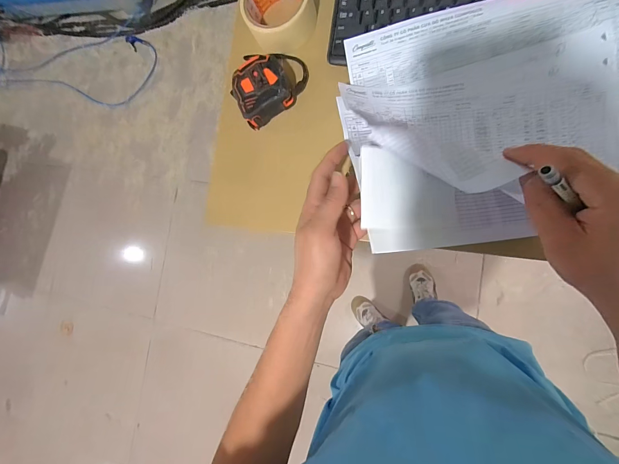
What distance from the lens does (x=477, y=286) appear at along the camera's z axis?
1.30m

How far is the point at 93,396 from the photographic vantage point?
72.56 inches

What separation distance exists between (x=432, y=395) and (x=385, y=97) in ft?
1.09

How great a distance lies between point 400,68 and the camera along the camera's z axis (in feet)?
1.22

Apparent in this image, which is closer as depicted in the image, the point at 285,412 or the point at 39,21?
the point at 285,412

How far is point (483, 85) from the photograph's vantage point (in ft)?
1.14

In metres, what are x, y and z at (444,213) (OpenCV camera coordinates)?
(0.146, -0.020, 0.327)

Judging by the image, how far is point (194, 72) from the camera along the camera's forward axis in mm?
1794

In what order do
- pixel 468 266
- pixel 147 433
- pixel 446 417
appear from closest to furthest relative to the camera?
pixel 446 417 → pixel 468 266 → pixel 147 433

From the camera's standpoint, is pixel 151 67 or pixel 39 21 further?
pixel 39 21

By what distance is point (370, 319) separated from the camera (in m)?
1.33

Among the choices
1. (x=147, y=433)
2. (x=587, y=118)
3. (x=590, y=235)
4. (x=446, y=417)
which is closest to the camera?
(x=590, y=235)

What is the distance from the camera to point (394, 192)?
1.020ft

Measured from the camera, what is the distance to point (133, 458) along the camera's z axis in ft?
5.68

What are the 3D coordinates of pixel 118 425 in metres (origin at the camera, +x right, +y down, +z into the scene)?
(-1.127, 1.144, 1.776)

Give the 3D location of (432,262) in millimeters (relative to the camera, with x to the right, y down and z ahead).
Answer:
(548, 134, 1340)

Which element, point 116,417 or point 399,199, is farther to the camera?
point 116,417

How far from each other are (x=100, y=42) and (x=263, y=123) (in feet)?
7.49

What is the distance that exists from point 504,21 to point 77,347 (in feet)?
7.89

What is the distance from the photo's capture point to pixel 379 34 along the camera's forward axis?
0.37 metres

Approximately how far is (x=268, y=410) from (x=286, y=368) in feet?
0.16

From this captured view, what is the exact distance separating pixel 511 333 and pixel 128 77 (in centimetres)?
249.3

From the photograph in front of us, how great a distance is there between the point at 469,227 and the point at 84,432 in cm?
255.9
